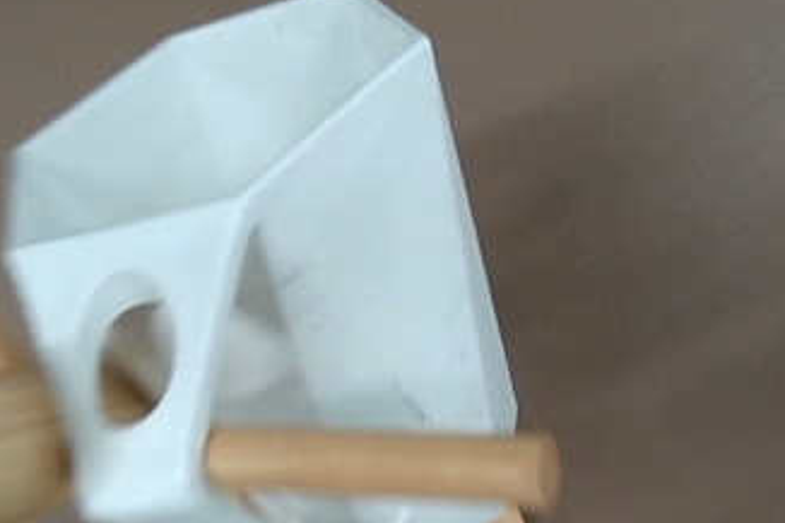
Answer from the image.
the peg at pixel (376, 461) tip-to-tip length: 5.2 centimetres.
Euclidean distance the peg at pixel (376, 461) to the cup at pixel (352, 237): 4.4 centimetres.
